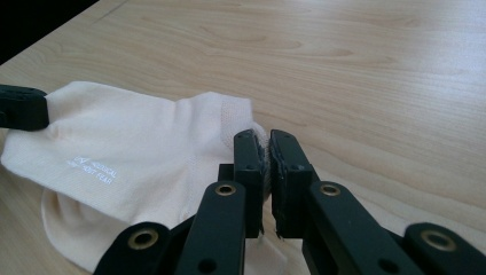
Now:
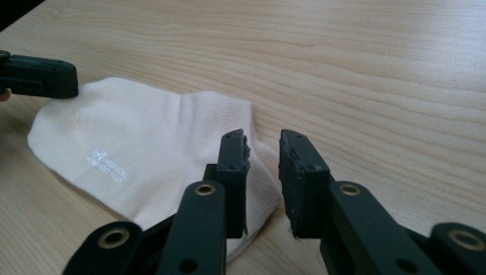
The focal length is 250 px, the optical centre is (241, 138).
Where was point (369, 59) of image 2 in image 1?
[359, 149]
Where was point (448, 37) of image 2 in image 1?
[433, 134]
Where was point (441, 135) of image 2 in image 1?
hidden
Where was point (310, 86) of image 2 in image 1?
hidden
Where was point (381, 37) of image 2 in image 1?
[371, 125]
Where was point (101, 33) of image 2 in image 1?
[102, 81]
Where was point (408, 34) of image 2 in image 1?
[396, 126]
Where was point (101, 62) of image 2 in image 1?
hidden
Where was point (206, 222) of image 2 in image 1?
on the gripper
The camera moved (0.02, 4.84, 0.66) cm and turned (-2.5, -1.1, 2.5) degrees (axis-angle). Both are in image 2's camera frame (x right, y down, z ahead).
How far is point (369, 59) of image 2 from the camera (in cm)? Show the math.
Match in image 1: (359, 149)
Lens distortion: small
Without the rotation = (359, 149) rotated by (2.5, 1.1, -2.5) degrees = (365, 133)
Shift in y = 133 - 59 = 74 px
Pixels from centre = 133 - 138 = -5 px
Depth = (focal length * move down - pixels from centre * move ahead) / shift = (250 * 4.84 - (-5) * 0.66) / 74 = (1210 - (-3.3)) / 74 = 1213.3 / 74 = 16.4 cm
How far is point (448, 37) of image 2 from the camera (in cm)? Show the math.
Match in image 1: (433, 134)
Lens distortion: small
Without the rotation = (433, 134) rotated by (2.5, 1.1, -2.5) degrees = (441, 114)
Shift in y = 114 - 37 = 77 px
Pixels from centre = 114 - 138 = -24 px
Depth = (focal length * move down - pixels from centre * move ahead) / shift = (250 * 4.84 - (-24) * 0.66) / 77 = (1210 - (-15.84)) / 77 = 1225.84 / 77 = 15.9 cm
